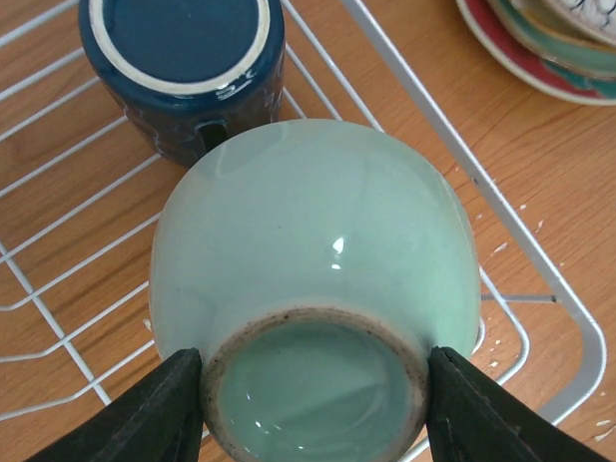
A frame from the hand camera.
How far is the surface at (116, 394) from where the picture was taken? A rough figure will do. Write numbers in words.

Ten inches.

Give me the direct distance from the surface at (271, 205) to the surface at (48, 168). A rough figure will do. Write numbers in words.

Nine inches.

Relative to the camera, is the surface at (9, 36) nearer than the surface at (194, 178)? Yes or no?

No.

